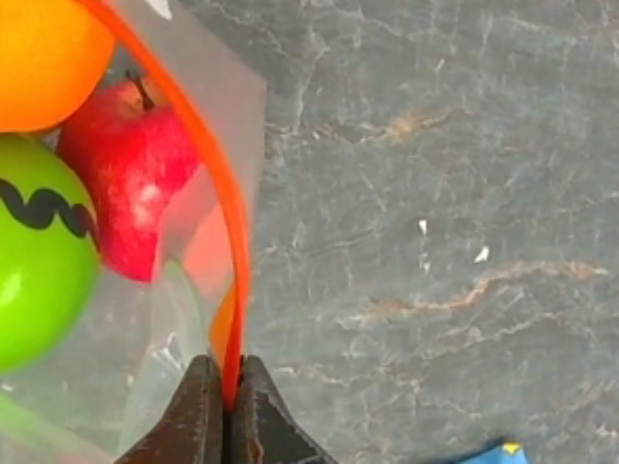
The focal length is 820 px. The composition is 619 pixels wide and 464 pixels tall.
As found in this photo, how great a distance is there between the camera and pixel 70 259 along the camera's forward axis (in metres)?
0.243

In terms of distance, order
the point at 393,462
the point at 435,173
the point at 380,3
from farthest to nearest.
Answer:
the point at 393,462, the point at 435,173, the point at 380,3

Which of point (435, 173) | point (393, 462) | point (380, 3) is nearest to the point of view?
point (380, 3)

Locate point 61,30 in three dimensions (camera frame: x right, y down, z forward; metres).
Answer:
(-0.063, -0.051, 0.206)

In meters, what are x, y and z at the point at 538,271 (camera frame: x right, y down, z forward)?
(0.136, 0.024, 0.503)

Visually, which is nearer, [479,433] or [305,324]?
[305,324]

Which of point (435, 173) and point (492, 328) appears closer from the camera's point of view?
point (435, 173)

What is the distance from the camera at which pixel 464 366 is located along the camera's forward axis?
1.622ft

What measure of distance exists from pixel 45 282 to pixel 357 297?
0.235 meters

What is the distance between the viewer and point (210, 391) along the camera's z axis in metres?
0.123

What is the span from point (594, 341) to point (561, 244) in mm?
78

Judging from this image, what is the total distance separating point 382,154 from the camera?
0.433 m

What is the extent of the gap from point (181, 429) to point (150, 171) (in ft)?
0.558

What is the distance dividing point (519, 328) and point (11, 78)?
377 millimetres

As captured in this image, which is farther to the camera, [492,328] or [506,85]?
[492,328]

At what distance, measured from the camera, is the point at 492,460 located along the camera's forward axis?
0.512 m

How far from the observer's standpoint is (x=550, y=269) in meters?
0.508

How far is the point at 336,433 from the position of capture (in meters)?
0.462

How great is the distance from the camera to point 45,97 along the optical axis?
0.711 feet

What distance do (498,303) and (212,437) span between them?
1.347 feet

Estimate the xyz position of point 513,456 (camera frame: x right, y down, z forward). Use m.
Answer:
(0.125, 0.139, 0.513)

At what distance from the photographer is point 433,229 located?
46.0cm

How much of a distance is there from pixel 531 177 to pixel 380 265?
107 millimetres
